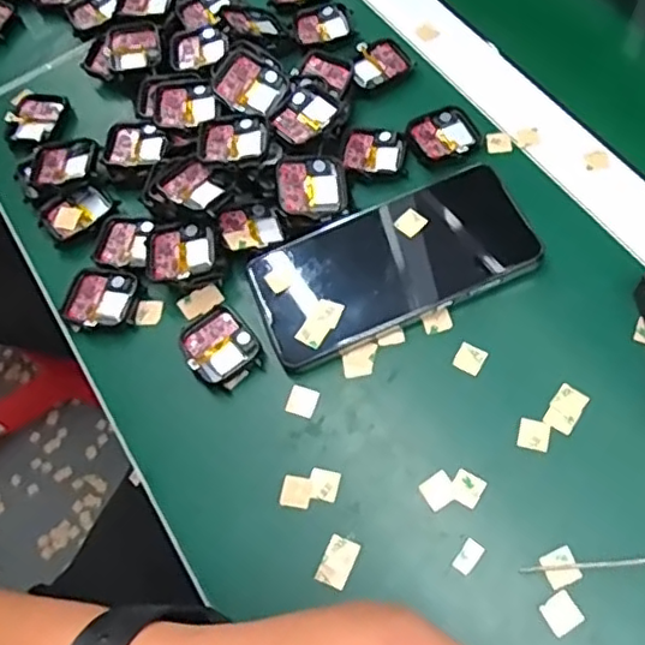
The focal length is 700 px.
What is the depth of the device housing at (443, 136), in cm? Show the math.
Edges: (412, 150), (474, 125)
Actual size parallel to the image plane: about 4.3 cm
Size in pixels = sqrt((474 - 412)^2 + (150 - 125)^2) = 67 px
Distance from the camera = focal length * actual size / size in pixels = 700 * 4.3 / 67 = 44.9 cm
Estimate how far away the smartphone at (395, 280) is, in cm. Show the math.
Edges: (263, 324), (520, 212)
Actual size parallel to the image plane: about 16.4 cm
Size in pixels = sqrt((520 - 263)^2 + (324 - 212)^2) = 280 px
Distance from the camera = focal length * actual size / size in pixels = 700 * 16.4 / 280 = 41.0 cm
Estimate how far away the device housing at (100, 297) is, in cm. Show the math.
Edges: (65, 300), (136, 300)
Actual size parallel to the image plane: about 4.3 cm
Size in pixels = 136 - 65 = 71 px
Distance from the camera = focal length * actual size / size in pixels = 700 * 4.3 / 71 = 42.4 cm
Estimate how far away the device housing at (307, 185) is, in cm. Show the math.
Edges: (276, 187), (347, 187)
Actual size parallel to the image plane: about 4.4 cm
Size in pixels = 347 - 276 = 71 px
Distance from the camera = focal length * actual size / size in pixels = 700 * 4.4 / 71 = 43.4 cm
